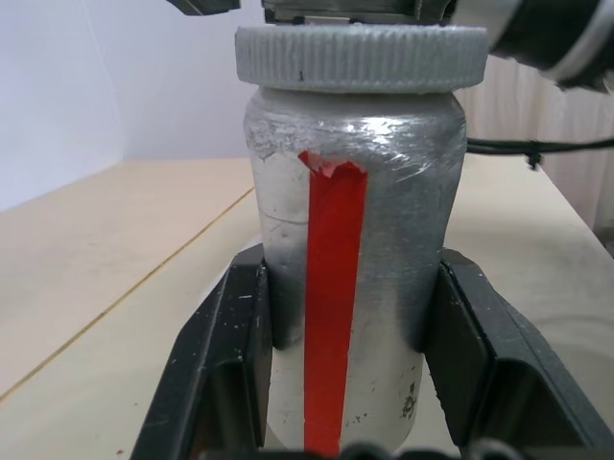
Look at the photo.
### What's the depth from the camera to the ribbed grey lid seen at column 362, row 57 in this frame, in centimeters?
5.6

